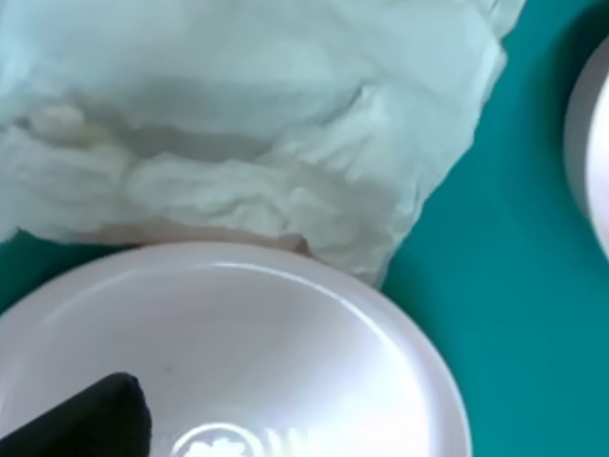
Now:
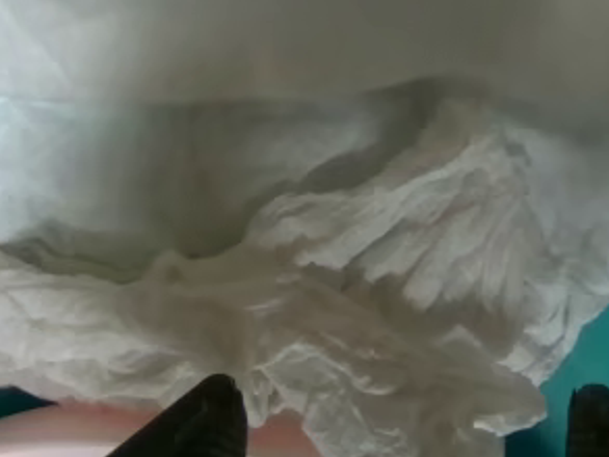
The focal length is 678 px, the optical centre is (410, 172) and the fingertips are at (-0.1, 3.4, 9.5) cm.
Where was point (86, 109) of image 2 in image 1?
[199, 84]
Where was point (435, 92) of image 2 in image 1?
[356, 85]
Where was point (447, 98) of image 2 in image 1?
[362, 87]
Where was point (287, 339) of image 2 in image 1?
[295, 188]
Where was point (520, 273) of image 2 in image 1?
[395, 174]
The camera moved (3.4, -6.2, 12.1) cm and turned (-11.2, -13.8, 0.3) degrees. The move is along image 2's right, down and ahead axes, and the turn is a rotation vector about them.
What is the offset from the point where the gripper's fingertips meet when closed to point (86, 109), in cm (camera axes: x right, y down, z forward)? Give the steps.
Match in image 1: (199, 84)
Lens distortion: small
Without the rotation = (199, 84) rotated by (11.2, 13.8, -0.3) degrees = (363, -49)
Shift in x = 363 - 86 = 277 px
Pixels from centre = 363 - 410 = -47 px
Depth = (focal length × move right - pixels from centre × move ahead) / shift = (678 × 3.4 - (-47) × 12.1) / 277 = (2305.2 - (-568.7)) / 277 = 2873.9 / 277 = 10.4 cm
Right of the camera = (x - centre x) × depth / focal length = (86 - 410) × 10.4 / 678 = -5.0 cm
Down from the camera = (y - centre y) × depth / focal length = (109 - 172) × 10.4 / 678 = -1.0 cm
From the fingertips = (right, down, depth) - fingertips = (-5.0, -1.0, 10.4) - (-0.1, 3.4, 9.5) = (-4.9, -4.4, 0.9) cm
Is that point where the fingertips would close? no
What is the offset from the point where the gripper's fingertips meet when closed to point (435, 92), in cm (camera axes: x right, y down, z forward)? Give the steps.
Match in image 1: (356, 85)
Lens distortion: small
Without the rotation = (356, 85) rotated by (11.2, 13.8, -0.3) degrees = (521, -57)
Shift in y = -57 - 92 = -149 px
Pixels from centre = -57 - 172 = -229 px
Depth = (focal length × move down - pixels from centre × move ahead) / shift = (678 × (-6.2) - (-229) × 12.1) / (-149) = (-4203.6 - (-2770.9)) / (-149) = -1432.7 / (-149) = 9.6 cm
Right of the camera = (x - centre x) × depth / focal length = (435 - 410) × 9.6 / 678 = 0.4 cm
Down from the camera = (y - centre y) × depth / focal length = (92 - 172) × 9.6 / 678 = -1.1 cm
From the fingertips = (right, down, depth) - fingertips = (0.4, -1.1, 9.6) - (-0.1, 3.4, 9.5) = (0.5, -4.5, 0.1) cm
Is that point where the fingertips would close? no
